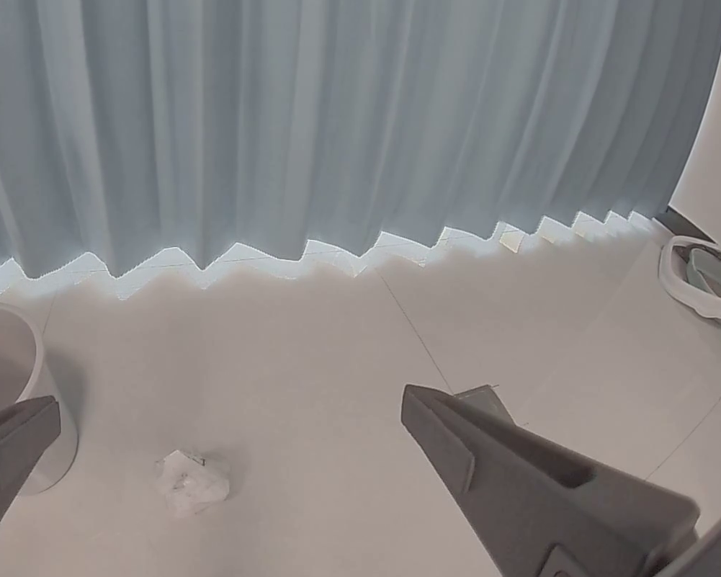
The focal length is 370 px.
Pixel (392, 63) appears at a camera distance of 25.0 in.
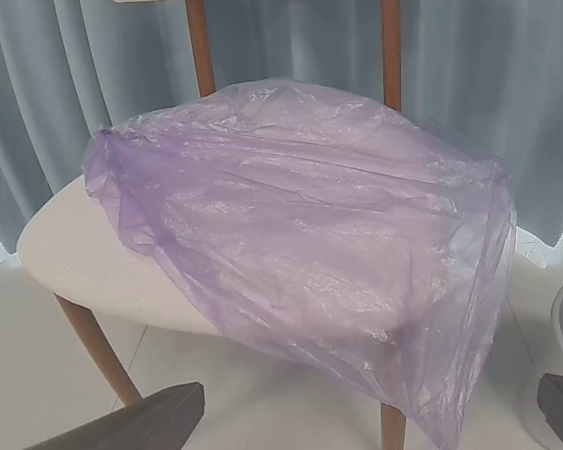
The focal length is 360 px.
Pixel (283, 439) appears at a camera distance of 21.7 in.
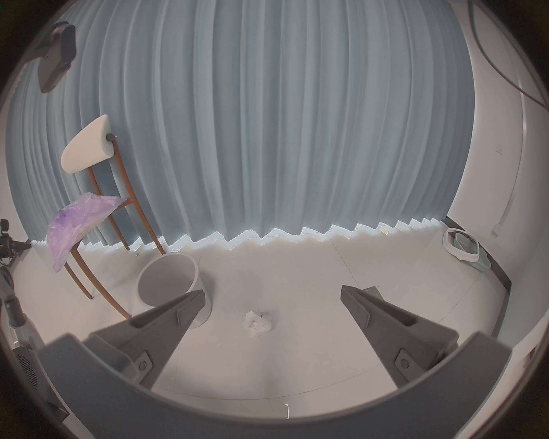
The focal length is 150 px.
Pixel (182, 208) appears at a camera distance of 26.2 in.
